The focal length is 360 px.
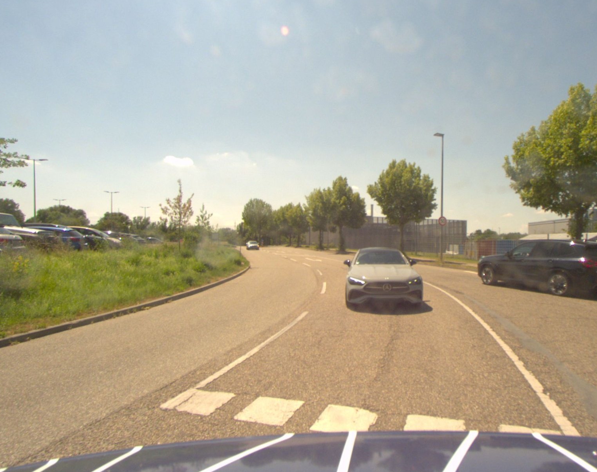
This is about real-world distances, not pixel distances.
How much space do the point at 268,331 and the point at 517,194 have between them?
12520 millimetres

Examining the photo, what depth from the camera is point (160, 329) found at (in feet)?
25.0

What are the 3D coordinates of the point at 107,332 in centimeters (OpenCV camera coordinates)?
(-363, 190, 757)

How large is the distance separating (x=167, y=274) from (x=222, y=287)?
6.27ft

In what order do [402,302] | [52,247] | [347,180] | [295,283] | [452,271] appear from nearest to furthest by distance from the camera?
[402,302] → [295,283] → [52,247] → [452,271] → [347,180]

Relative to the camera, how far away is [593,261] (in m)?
8.36

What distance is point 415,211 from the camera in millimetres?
25542

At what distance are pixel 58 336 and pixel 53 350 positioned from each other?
679 millimetres

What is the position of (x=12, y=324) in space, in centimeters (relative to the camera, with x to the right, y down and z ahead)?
(-496, 160, 717)

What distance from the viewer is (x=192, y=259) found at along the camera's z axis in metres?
20.4

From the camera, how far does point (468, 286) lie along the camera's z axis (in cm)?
1260

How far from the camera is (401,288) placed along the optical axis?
8.33m

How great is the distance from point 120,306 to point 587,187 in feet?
54.0

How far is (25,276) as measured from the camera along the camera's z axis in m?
9.32

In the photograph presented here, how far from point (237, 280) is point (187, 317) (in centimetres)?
749

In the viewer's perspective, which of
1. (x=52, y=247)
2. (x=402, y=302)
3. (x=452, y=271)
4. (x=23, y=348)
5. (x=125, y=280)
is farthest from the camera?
(x=452, y=271)

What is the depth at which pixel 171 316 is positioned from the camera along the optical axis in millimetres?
8904

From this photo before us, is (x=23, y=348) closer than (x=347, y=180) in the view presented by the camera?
Yes

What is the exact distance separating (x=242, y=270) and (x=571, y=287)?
14616mm

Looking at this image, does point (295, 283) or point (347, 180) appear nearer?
point (295, 283)

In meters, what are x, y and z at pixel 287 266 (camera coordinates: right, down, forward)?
(-0.53, 2.04, 23.52)

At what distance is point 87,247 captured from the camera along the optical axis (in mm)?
18594

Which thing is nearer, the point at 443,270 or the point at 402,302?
the point at 402,302
